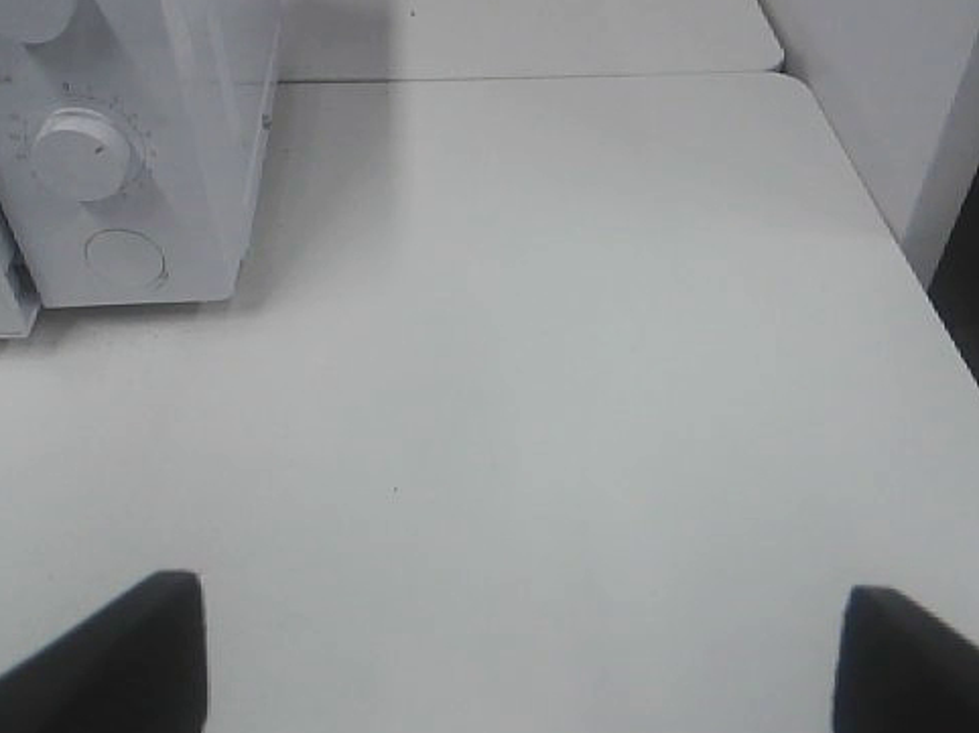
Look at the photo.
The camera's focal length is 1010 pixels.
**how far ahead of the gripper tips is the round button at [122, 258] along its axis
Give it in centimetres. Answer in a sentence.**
Measured along the approach axis, the fingertips are short of the round button at [122, 258] by 37.7 centimetres.

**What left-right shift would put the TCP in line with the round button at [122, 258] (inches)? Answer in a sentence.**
I need to move sideways to line up with the round button at [122, 258], and the move is 7.4 inches to the left.

